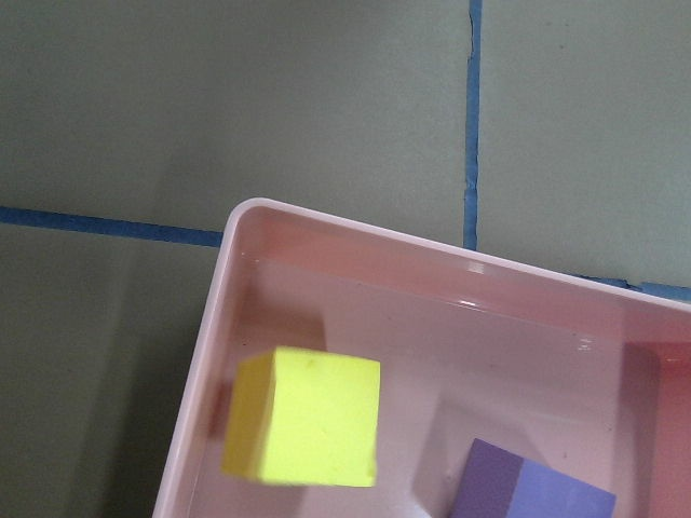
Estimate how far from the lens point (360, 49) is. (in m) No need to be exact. ~0.36 metres
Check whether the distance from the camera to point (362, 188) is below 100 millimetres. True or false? false
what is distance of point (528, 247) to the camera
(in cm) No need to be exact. ~36 centimetres
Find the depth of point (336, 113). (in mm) ~352 millimetres
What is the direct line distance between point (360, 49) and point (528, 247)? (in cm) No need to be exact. ~19 centimetres
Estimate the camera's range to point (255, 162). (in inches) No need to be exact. ~13 inches
